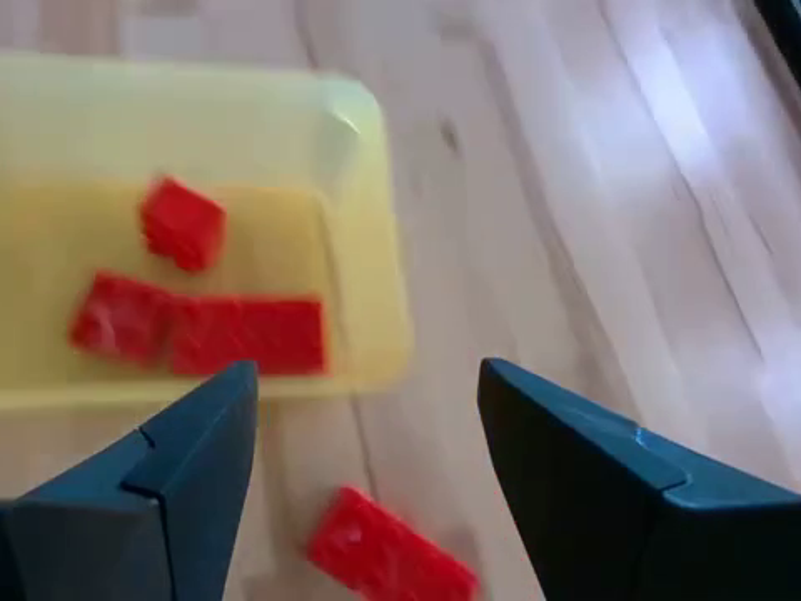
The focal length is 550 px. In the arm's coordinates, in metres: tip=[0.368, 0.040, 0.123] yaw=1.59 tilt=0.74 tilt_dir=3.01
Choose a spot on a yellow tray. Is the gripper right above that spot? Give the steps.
Yellow tray: at (5, 149)
Where the gripper would land: (312, 453)
Gap right in the image ~ -0.138 m
Gap up in the image ~ 0.120 m
Image right, in the arm's axes = (cos(yaw), sin(yaw)) = (cos(1.59), sin(1.59)) = (-0.019, 1.000)
Image up, in the arm's axes = (-sin(yaw), cos(yaw)) = (-1.000, -0.019)
Move = gap right * image right + gap up * image up = -0.138 * (-0.019, 1.000) + 0.120 * (-1.000, -0.019) = (-0.117, -0.140) m
Goal = tip + move = (0.368, 0.040) + (-0.117, -0.140) = (0.251, -0.100) m
Distance to move = sqrt((-0.117)**2 + (-0.140)**2) = 0.182 m
Lined up (within 0.02 m)? 0.182 >= 0.02, so no
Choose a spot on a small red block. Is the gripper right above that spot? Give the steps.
Small red block: at (120, 328)
Where the gripper would land: (312, 453)
Gap right in the image ~ -0.079 m
Gap up in the image ~ 0.044 m
Image right, in the arm's axes = (cos(yaw), sin(yaw)) = (cos(1.59), sin(1.59)) = (-0.019, 1.000)
Image up, in the arm's axes = (-sin(yaw), cos(yaw)) = (-1.000, -0.019)
Move = gap right * image right + gap up * image up = -0.079 * (-0.019, 1.000) + 0.044 * (-1.000, -0.019) = (-0.042, -0.080) m
Goal = tip + move = (0.368, 0.040) + (-0.042, -0.080) = (0.326, -0.040) m
Distance to move = sqrt((-0.042)**2 + (-0.080)**2) = 0.090 m
Lined up (within 0.02 m)? 0.090 >= 0.02, so no
